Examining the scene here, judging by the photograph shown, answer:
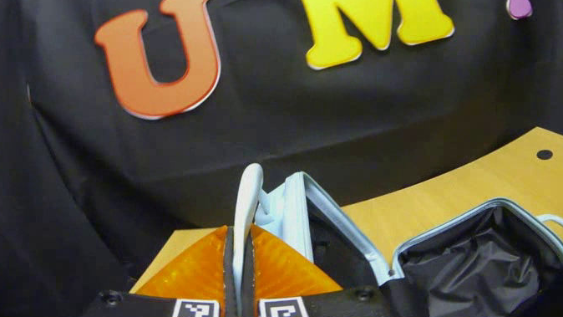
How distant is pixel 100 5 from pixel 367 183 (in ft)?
2.541

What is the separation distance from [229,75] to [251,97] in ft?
0.210

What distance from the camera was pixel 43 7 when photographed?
1.216 feet

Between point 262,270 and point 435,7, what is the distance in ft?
2.020

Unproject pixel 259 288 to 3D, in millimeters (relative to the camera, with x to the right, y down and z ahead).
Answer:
(-6, 56, 88)

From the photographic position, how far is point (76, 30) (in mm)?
419

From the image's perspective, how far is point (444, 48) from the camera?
1.462ft

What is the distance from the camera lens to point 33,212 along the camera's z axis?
43.8 cm

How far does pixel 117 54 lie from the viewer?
45.1 centimetres

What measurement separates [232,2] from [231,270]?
1.665ft

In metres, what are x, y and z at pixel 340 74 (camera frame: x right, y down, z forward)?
(0.116, -0.176, 0.471)

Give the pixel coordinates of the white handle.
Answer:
(250, 188)

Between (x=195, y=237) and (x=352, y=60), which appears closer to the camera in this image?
(x=352, y=60)

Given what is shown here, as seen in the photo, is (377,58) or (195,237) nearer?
(377,58)

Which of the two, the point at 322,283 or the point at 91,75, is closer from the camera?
the point at 322,283

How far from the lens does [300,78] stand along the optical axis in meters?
0.475

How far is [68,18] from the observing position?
40.3 centimetres

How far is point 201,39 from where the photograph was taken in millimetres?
445
